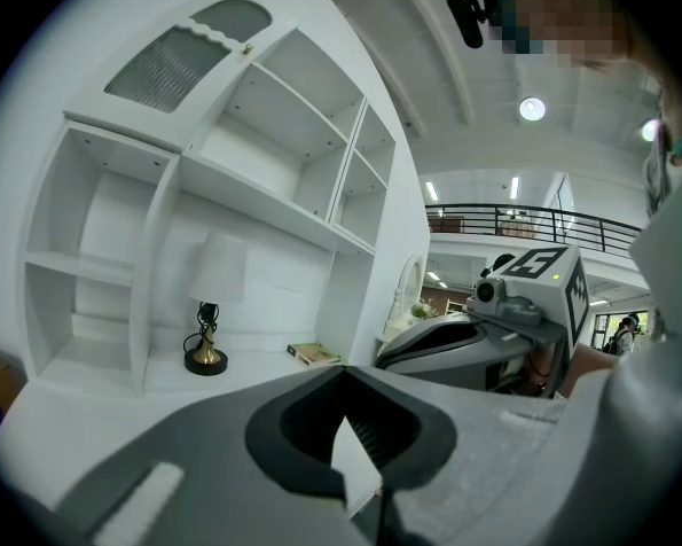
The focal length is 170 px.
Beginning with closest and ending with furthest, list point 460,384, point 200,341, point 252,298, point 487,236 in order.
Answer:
point 460,384 < point 200,341 < point 252,298 < point 487,236

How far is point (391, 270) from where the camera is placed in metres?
1.381

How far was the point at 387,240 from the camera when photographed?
1.270 m

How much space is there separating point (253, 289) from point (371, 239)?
519mm

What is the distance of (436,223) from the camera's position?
403.4cm

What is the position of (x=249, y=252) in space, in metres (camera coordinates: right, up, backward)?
(-0.330, 0.075, -0.581)

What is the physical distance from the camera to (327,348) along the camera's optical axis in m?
0.775

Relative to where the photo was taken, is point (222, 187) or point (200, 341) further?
point (200, 341)

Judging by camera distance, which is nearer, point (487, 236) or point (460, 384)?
point (460, 384)

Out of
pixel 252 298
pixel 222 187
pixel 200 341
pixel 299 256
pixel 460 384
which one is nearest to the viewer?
pixel 460 384

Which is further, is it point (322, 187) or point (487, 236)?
point (487, 236)

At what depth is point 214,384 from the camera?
33.8cm

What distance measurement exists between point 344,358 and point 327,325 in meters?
0.178

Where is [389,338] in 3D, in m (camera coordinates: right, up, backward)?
(0.400, -0.546, -1.348)

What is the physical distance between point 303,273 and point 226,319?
1.207 feet

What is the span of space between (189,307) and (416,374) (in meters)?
0.640

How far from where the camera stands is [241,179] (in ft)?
1.035

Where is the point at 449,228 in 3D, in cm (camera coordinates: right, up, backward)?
(262.9, 109.3, -374.9)

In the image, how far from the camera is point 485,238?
9.627 feet

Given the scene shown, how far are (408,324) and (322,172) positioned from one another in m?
1.260

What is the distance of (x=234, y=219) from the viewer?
526mm

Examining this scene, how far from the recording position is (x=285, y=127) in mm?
488

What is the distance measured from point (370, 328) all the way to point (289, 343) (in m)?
0.717
